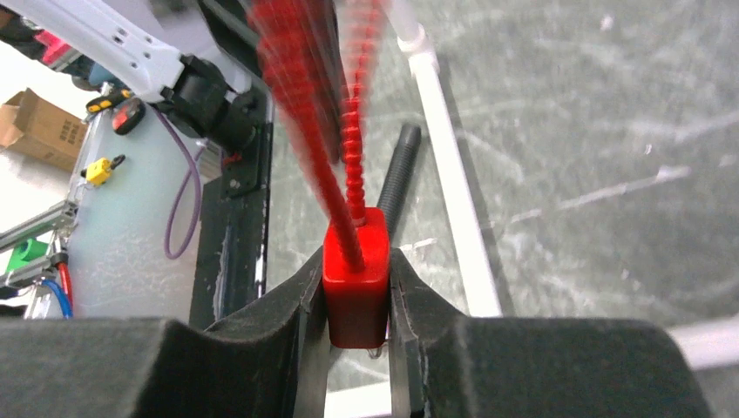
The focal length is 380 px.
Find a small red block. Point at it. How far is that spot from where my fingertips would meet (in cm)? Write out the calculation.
Where the fingertips would meet: pixel (361, 254), depth: about 14.9 cm
Small red block: pixel (355, 289), depth: about 10.6 cm
Ahead = object depth - fingertip depth = 10.6 - 14.9 = -4.3 cm
Right of the fingertips: about 0.0 cm
Down from the fingertips: about 0.4 cm
Total distance = sqrt(ahead^2 + right^2 + down^2) = sqrt((-4.3)^2 + 0.0^2 + 0.4^2) = 4.3 cm
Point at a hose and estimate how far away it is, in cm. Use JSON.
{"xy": [50, 283], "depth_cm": 66.7}
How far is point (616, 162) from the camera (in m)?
0.325
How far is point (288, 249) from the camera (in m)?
0.462
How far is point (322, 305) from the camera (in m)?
0.111
